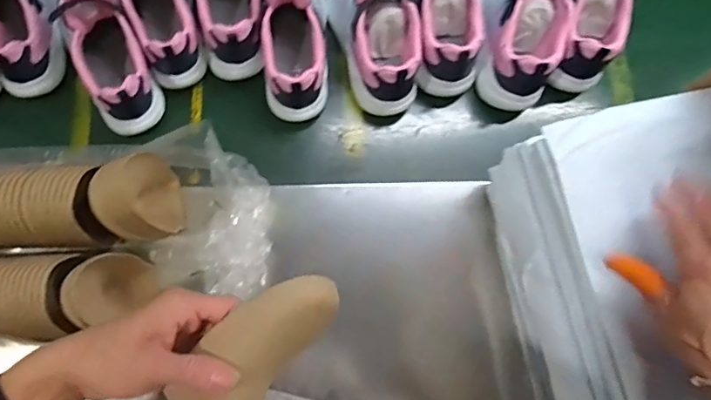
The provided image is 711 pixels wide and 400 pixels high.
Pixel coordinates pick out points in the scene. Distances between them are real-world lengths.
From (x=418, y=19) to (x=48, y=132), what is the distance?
1.620ft

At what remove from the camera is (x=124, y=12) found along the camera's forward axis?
21.39 inches

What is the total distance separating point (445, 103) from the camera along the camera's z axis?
0.680m

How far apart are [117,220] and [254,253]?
0.457 ft

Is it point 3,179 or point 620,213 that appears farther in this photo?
point 620,213

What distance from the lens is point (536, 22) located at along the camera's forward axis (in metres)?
0.617

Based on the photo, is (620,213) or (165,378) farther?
(620,213)

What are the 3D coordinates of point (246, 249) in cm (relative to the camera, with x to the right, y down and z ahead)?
(-11.4, 5.1, 50.7)

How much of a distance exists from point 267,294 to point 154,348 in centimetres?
8.0

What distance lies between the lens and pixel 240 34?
56.9 cm

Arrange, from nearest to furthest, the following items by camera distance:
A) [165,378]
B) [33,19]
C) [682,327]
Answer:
[165,378], [682,327], [33,19]

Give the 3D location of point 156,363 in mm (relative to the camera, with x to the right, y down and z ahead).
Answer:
(-128, 104, 310)

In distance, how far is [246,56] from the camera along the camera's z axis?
593 millimetres

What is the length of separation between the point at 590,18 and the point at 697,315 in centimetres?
40.5

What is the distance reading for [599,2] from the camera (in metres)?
0.632

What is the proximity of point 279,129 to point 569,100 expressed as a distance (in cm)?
38.0

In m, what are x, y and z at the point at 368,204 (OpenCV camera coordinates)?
(0.012, 0.004, 0.616)

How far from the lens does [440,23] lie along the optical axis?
63.0 cm

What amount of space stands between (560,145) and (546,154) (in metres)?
0.014

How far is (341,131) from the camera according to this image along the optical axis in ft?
2.111

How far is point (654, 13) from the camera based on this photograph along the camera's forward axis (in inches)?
35.76

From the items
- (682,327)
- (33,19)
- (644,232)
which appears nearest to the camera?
(682,327)

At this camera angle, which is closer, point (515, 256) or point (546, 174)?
point (546, 174)
